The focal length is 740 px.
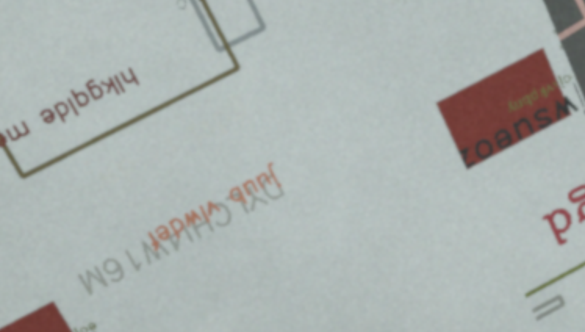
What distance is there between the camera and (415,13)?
5.74 inches

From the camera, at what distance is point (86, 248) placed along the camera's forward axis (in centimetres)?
14.4

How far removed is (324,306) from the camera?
5.81 inches

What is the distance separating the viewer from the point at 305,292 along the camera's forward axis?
0.147 meters

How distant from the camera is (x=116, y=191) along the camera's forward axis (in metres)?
0.144

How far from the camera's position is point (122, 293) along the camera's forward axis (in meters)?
0.145
